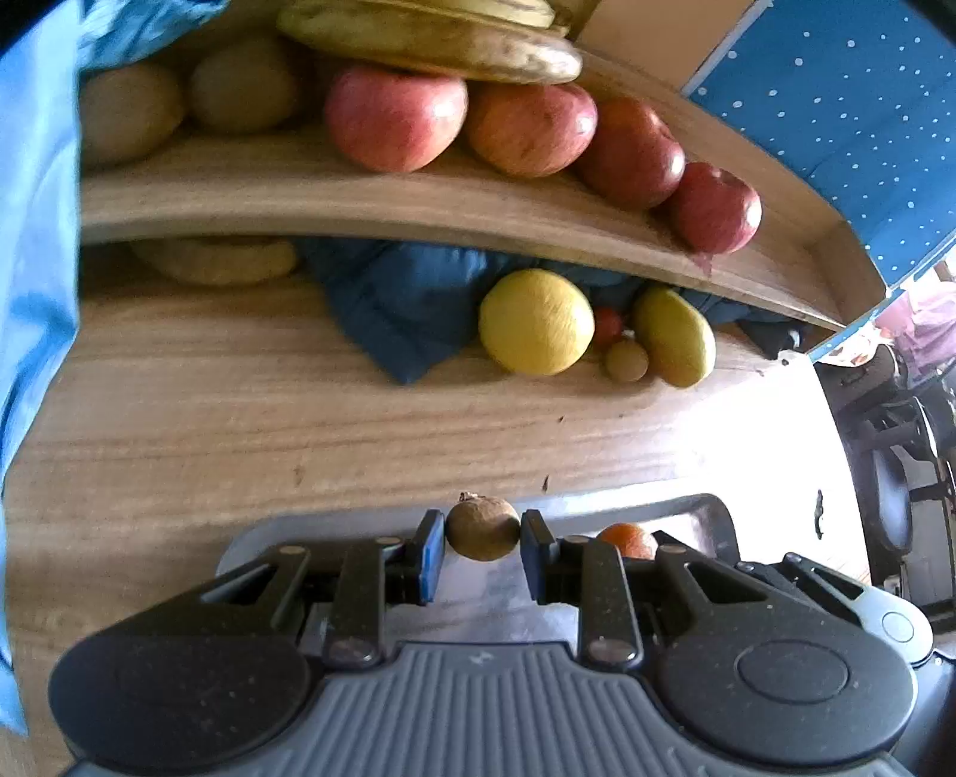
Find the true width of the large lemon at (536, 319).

About 5.6 cm.

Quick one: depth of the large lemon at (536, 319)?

21.0 cm, roughly.

